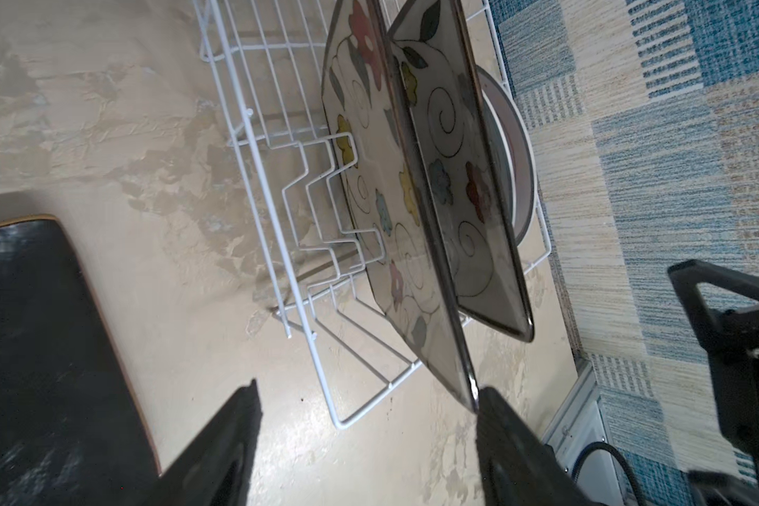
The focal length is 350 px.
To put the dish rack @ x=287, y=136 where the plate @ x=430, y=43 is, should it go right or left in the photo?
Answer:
right
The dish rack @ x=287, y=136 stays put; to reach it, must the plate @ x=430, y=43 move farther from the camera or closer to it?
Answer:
farther
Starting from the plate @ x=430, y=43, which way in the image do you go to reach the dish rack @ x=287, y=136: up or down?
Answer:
down
